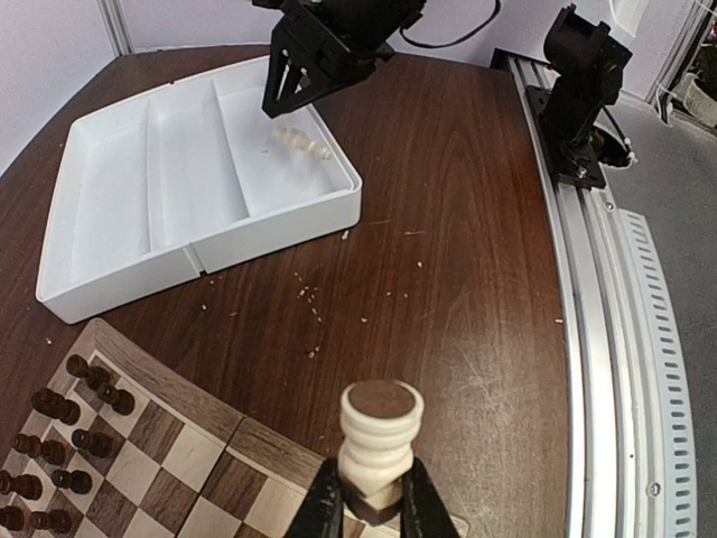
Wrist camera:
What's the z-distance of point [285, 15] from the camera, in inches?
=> 8.4 inches
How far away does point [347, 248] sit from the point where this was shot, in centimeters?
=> 29.7 centimeters
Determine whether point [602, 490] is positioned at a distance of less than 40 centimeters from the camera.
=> yes
